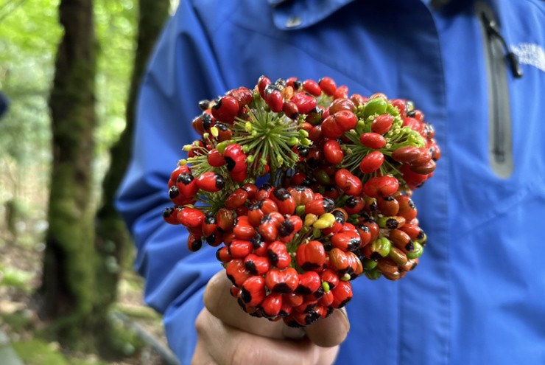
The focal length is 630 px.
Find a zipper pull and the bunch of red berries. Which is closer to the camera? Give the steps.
Zipper pull: at (506, 48), depth ~ 51.2 cm
Bunch of red berries: at (305, 193), depth ~ 32.0 cm
Comparison: 32.0 < 51.2
Closer: bunch of red berries
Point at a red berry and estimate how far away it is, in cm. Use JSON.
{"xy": [381, 186], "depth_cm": 32.8}
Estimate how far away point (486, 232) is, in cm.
49.6
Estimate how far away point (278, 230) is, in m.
0.31
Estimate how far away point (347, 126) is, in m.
0.33
